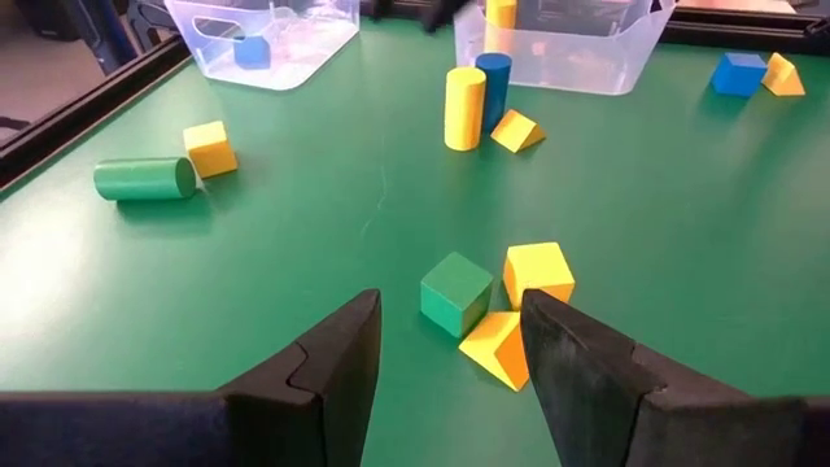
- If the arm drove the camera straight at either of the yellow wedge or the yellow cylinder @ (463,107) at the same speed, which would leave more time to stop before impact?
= the yellow cylinder
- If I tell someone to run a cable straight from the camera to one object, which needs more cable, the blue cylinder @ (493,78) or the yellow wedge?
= the blue cylinder
